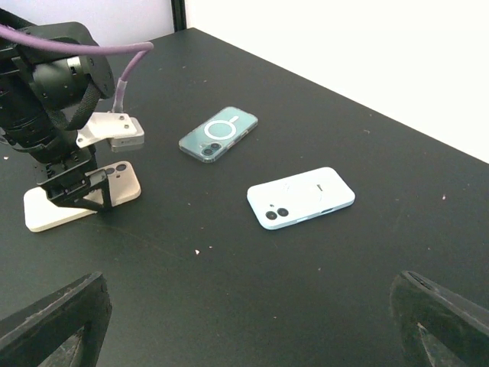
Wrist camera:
does the gripper need to shift left to line up with the phone at (291, 200)
(1) Yes
(2) No

2

